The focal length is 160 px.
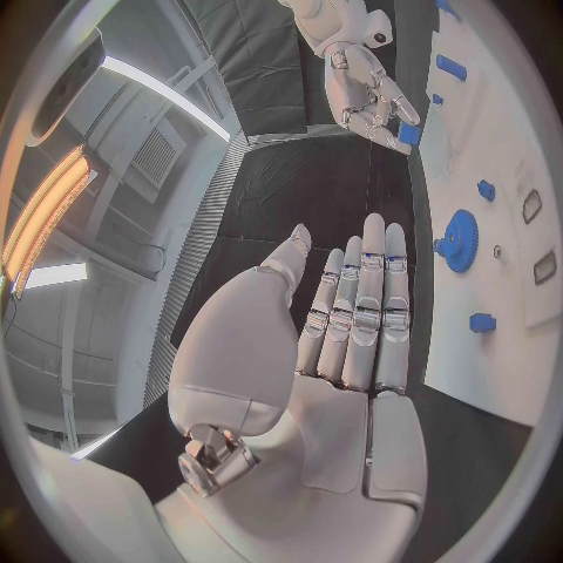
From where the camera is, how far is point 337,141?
92.9cm

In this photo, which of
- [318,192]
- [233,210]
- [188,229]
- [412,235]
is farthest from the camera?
[188,229]

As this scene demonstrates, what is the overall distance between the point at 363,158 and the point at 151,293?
7.379 ft

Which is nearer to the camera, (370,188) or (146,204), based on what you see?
(370,188)

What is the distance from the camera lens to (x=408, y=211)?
62.4cm

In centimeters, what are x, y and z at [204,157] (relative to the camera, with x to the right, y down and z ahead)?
(-110.6, -140.8, 179.7)

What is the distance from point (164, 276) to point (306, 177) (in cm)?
160.8

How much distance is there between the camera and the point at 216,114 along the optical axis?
1.877m

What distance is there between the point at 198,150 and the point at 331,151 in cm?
206.2

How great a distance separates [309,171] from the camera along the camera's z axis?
945mm

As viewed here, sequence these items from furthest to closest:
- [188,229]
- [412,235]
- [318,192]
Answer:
[188,229] → [318,192] → [412,235]

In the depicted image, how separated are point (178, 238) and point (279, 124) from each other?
4.523 ft

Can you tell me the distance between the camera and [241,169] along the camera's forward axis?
1274 mm

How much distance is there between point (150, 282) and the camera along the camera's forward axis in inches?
57.98

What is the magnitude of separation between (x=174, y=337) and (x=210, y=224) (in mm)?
847

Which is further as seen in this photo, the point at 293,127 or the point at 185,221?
the point at 185,221

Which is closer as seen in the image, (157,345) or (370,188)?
(370,188)

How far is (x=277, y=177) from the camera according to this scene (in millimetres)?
1048

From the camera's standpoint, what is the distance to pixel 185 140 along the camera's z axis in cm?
188.4

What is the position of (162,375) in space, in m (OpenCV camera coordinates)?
(-1.108, 0.675, 1.106)

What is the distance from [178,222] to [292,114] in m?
1.519

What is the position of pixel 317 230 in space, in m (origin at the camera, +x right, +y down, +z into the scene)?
(0.178, -0.228, 0.820)

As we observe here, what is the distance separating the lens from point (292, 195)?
95.0cm
